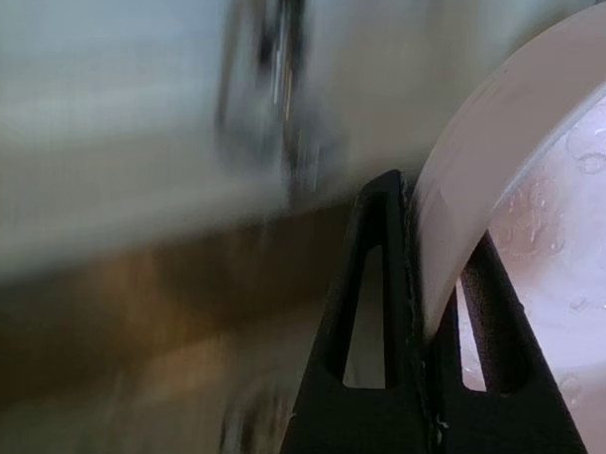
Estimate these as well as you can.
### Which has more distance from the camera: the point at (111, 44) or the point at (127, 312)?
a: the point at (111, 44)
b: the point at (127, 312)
b: the point at (127, 312)

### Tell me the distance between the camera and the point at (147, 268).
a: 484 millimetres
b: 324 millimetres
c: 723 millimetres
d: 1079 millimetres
a: 484 millimetres

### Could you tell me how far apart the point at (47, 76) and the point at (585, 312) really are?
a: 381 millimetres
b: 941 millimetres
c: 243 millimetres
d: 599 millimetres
a: 381 millimetres

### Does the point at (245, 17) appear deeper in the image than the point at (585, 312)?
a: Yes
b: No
a: Yes

